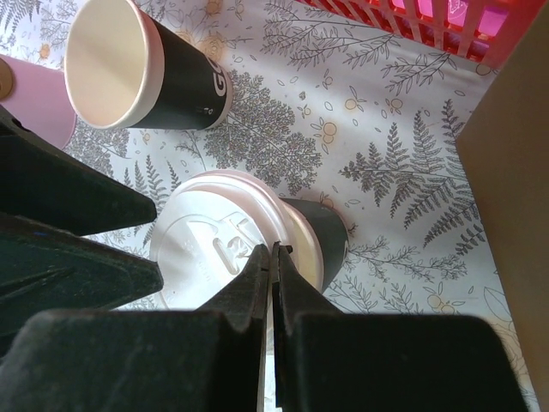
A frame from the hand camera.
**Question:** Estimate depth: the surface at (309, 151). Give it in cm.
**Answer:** From the viewpoint of this photo, the surface at (309, 151) is 27.5 cm away.

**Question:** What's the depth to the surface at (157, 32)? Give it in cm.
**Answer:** The depth of the surface at (157, 32) is 21.7 cm.

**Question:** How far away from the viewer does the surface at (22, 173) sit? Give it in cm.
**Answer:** Looking through the camera, the surface at (22, 173) is about 16.5 cm away.

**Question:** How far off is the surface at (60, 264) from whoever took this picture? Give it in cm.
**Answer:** Seen from the camera, the surface at (60, 264) lies at a depth of 12.4 cm.

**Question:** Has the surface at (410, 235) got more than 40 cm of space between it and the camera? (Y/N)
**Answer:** N.

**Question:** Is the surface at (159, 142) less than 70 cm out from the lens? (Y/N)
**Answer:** Y.

